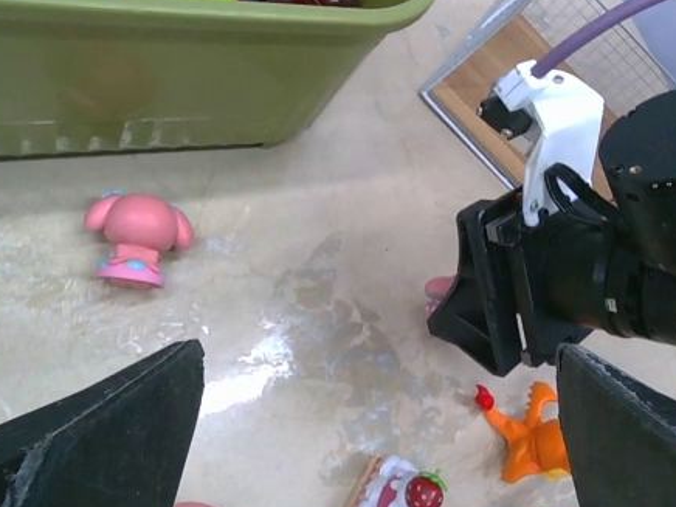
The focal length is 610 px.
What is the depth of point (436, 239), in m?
0.488
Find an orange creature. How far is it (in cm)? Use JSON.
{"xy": [535, 444], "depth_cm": 42.2}
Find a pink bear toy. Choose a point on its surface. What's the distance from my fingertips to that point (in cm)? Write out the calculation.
Where the fingertips would meet: at (376, 356), depth ≈ 14.8 cm
Pink bear toy: at (143, 227), depth ≈ 34.3 cm
Ahead = object depth − fingertip depth = 34.3 − 14.8 = 19.5 cm
Right of the fingertips ≈ -14.4 cm
Down from the fingertips ≈ -4.1 cm
Straight-line distance = √(ahead² + right² + down²) = √(19.5² + (-14.4)² + (-4.1)²) = 24.6 cm
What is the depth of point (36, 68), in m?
0.268
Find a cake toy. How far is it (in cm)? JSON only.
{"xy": [394, 503], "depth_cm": 33.6}
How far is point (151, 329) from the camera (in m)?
0.357
